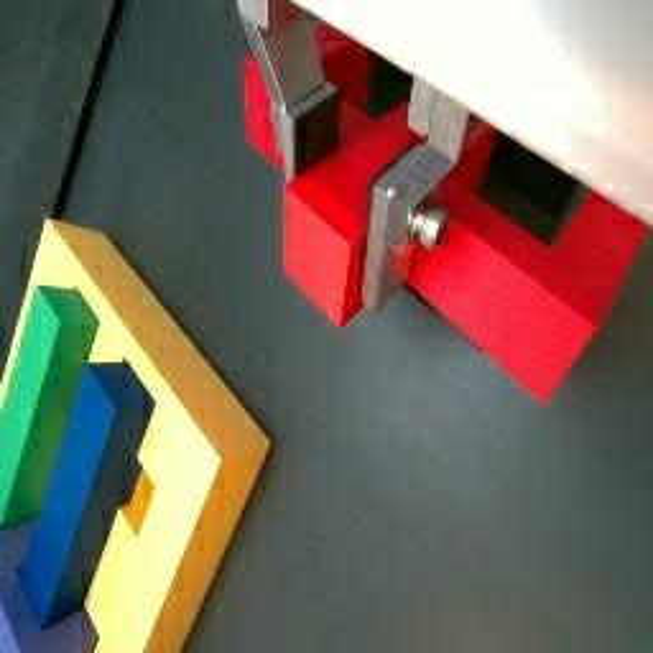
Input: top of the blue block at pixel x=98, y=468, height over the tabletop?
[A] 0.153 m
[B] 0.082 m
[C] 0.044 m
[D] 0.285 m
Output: B
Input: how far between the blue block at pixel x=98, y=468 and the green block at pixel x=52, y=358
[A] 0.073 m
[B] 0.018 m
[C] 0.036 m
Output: A
